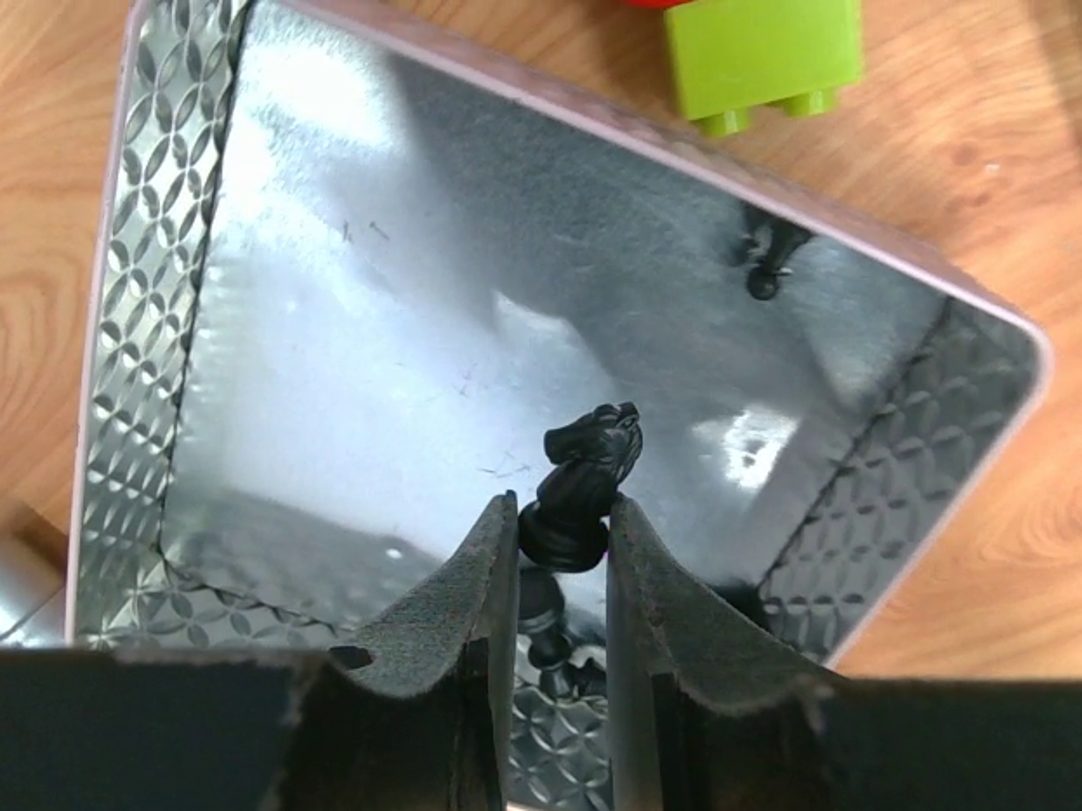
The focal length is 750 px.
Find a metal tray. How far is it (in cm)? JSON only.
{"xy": [422, 256], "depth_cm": 17.8}
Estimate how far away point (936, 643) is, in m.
0.239
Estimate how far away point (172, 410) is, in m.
0.196
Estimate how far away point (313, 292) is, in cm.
18.3
